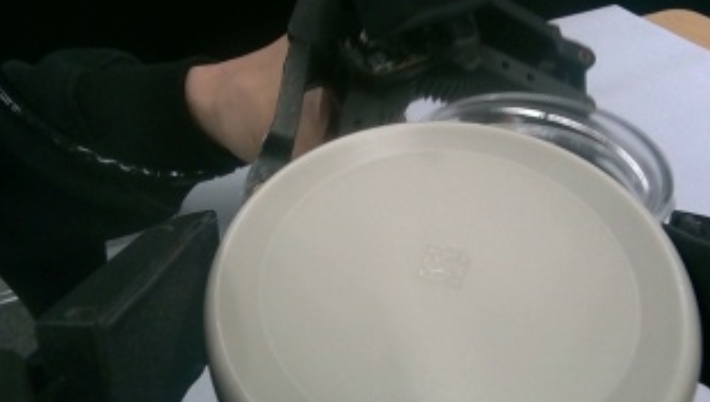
- Depth of pixel (268, 279) from the viewer?
- Roughly 7.8 cm.
- please estimate depth for the lid at (455, 302)
- Roughly 7.3 cm.
- Check which of pixel (398, 46) and pixel (617, 284) is farther from the camera.
- Pixel (398, 46).
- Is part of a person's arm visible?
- Yes, at the upper left
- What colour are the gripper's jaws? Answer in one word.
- Black
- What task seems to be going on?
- Handling a round lid or container
